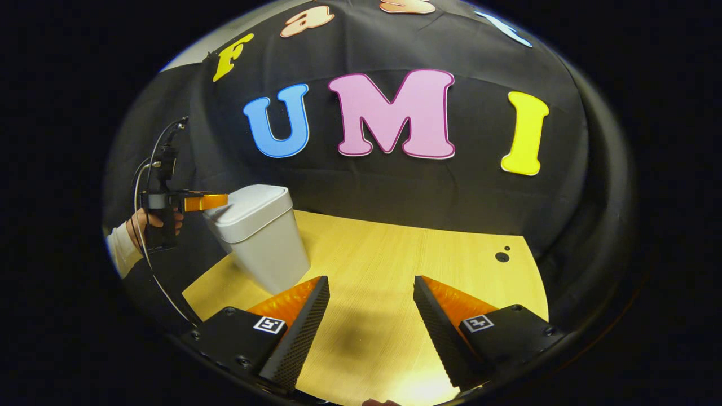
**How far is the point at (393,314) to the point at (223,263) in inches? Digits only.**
27.5

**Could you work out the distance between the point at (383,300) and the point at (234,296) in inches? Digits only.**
19.3

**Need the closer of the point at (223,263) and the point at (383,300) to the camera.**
point at (383,300)

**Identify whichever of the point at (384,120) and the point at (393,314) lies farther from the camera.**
point at (384,120)

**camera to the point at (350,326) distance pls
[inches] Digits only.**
13.8

